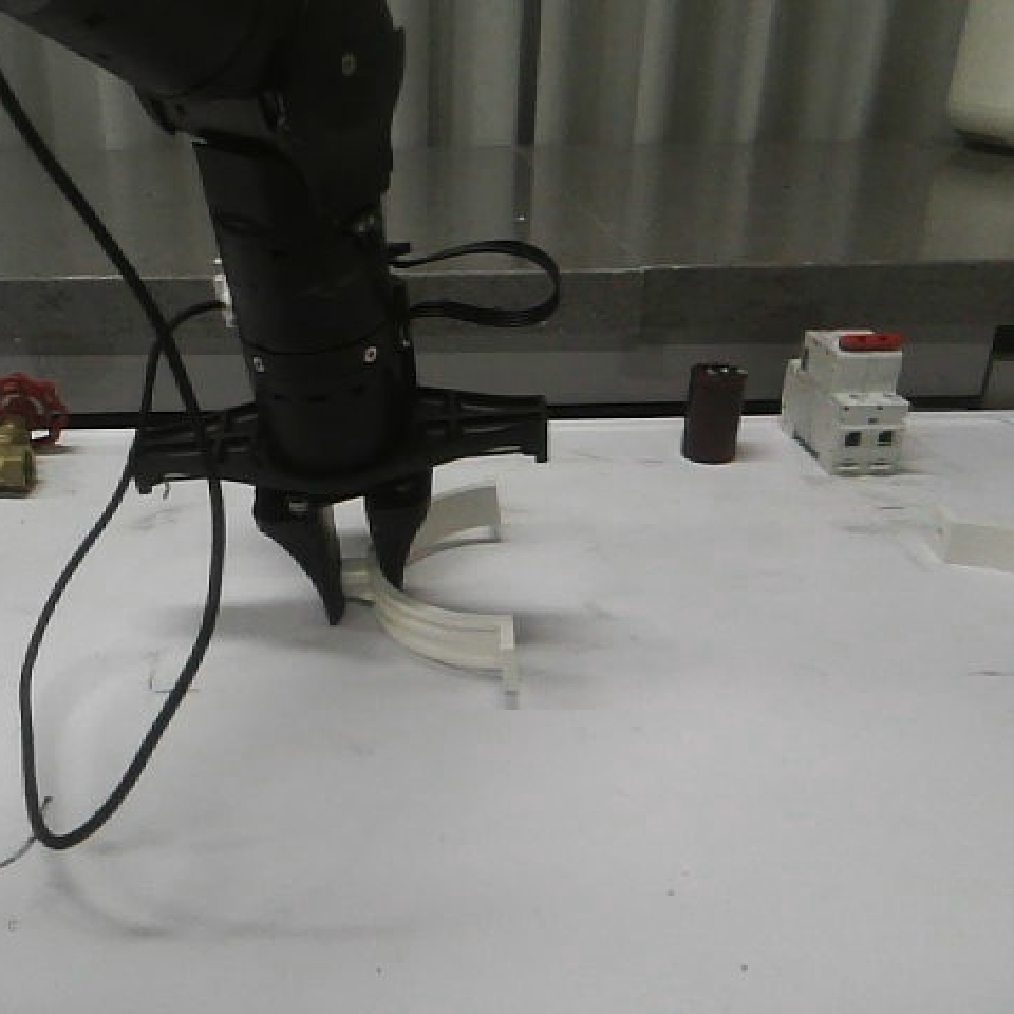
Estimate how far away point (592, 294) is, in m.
0.616
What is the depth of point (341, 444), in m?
0.373
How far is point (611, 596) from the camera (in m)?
0.461
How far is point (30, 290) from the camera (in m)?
0.620
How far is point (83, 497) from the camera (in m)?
0.566
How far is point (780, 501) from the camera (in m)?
0.552
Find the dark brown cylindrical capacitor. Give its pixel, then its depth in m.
(717, 391), 0.574 m
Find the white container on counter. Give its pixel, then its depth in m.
(1000, 91), 1.015 m
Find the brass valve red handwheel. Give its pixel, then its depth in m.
(24, 412), 0.599 m
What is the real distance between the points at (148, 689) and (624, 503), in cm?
27.3
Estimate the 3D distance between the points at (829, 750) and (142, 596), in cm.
28.7
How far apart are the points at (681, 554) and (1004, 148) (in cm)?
80.9
